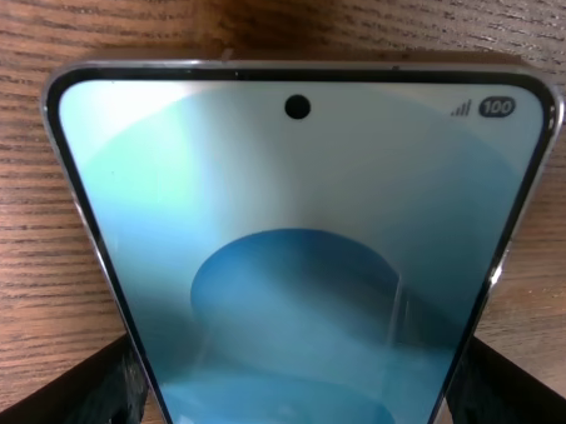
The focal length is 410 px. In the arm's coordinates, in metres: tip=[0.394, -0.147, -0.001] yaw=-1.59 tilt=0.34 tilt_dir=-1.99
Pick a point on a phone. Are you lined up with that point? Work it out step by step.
Phone: pixel (302, 232)
Spot straight below the gripper: (298, 351)
Error right in the image ≈ -0.002 m
Error up in the image ≈ 0.042 m
Image right, in the arm's axes = (cos(yaw), sin(yaw)) = (cos(-1.59), sin(-1.59)) = (-0.019, -1.000)
Image up, in the arm's axes = (-sin(yaw), cos(yaw)) = (1.000, -0.019)
Move = error right × image right + error up × image up = -0.002 × (-0.019, -1.000) + 0.042 × (1.000, -0.019) = (0.042, 0.001) m
Goal = tip + move = (0.394, -0.147) + (0.042, 0.001) = (0.436, -0.146) m
Distance to move = √(0.042² + 0.001²) = 0.042 m
Lined up (within 0.02 m)? 0.042 ≥ 0.02, so no
